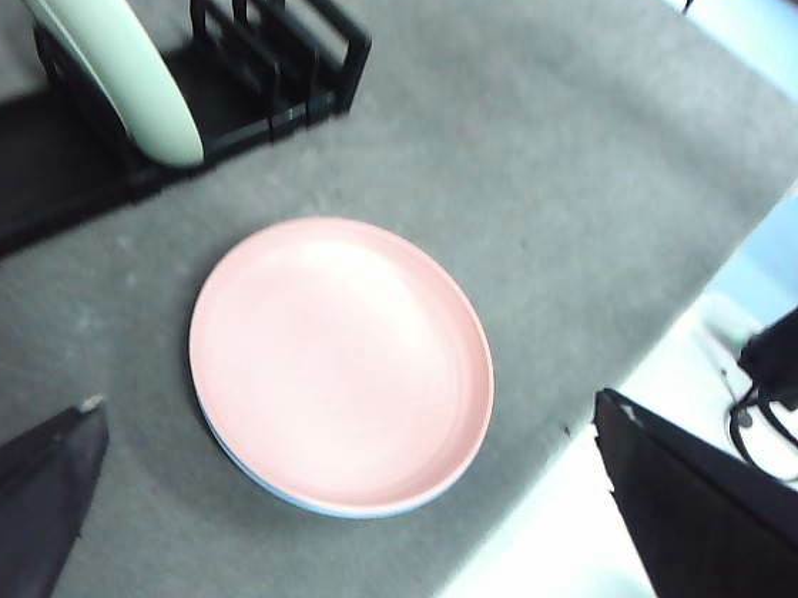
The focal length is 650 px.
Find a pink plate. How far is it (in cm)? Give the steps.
Location: (339, 356)
Edges: (191, 367), (492, 367)
Span in the image = 492 - 191 = 301 px
Actual span: about 20.0 cm
Depth = focal length * actual span / span in the image = 650 * 20.0 / 301 = 43.2 cm
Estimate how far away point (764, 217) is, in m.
0.671
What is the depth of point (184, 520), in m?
0.367
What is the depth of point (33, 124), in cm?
48.5
